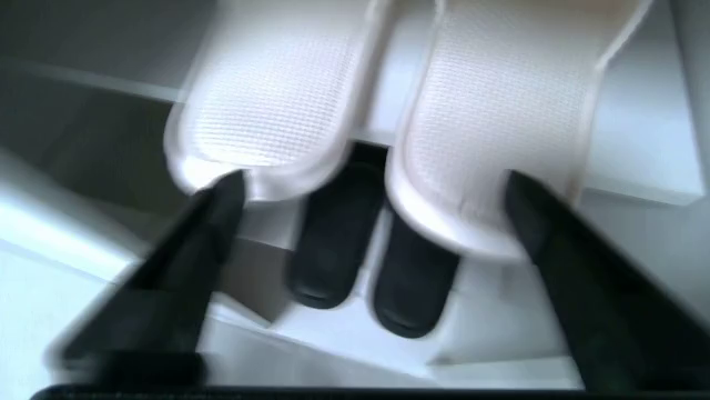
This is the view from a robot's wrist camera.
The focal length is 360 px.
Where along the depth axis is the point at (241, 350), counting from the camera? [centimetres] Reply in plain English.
The distance from the camera to the point at (241, 350) is 68.3 centimetres.
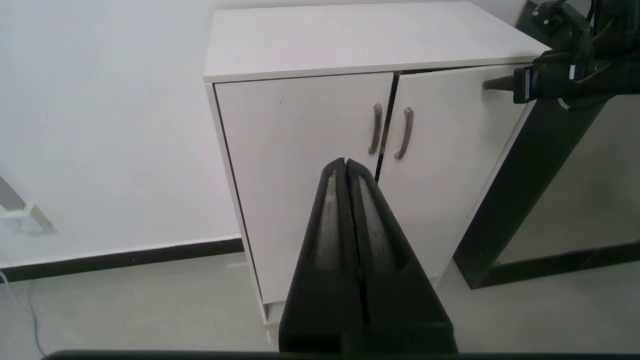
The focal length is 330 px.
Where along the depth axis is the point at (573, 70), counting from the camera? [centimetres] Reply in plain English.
The distance from the camera to the point at (573, 70) is 40.1 centimetres.
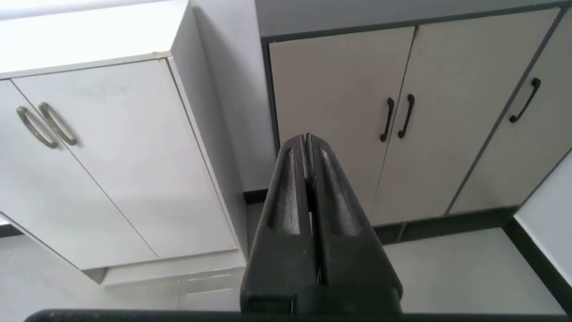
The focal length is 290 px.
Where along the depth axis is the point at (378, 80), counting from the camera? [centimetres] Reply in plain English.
The distance from the camera to the point at (378, 80) is 67.9 centimetres.
